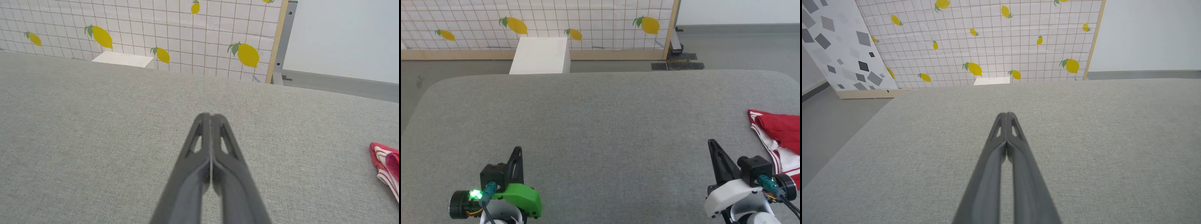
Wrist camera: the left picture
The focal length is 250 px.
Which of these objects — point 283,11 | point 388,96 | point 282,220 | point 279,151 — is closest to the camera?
point 282,220

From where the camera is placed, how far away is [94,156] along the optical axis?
0.290 meters

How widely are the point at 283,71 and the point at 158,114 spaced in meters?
0.873

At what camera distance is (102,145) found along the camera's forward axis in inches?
11.93

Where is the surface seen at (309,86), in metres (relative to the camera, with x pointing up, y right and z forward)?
(0.111, 0.491, 1.103)

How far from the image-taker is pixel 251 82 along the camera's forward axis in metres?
0.451

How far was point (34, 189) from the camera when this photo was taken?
25.6 centimetres

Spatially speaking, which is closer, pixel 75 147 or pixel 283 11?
pixel 75 147

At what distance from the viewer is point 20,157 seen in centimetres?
28.7

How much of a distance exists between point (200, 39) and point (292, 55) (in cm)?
41.0

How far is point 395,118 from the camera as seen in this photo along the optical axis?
1.276ft

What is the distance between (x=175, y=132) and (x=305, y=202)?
167mm

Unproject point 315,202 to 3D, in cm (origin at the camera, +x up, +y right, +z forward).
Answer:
(-9.0, 11.6, 25.4)

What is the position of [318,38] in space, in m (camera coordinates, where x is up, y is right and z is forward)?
(0.293, 0.475, 0.977)

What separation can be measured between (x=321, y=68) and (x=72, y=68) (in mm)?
959

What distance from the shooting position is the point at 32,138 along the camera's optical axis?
0.310m

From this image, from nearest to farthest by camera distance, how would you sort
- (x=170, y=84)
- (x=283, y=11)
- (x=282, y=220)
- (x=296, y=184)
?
1. (x=282, y=220)
2. (x=296, y=184)
3. (x=170, y=84)
4. (x=283, y=11)

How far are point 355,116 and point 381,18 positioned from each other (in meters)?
0.744

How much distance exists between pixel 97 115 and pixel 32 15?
95.7 cm

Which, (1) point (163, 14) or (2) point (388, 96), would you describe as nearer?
(1) point (163, 14)

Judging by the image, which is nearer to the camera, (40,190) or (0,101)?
(40,190)

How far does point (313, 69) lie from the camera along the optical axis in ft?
3.474

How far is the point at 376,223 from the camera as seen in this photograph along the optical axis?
240 millimetres
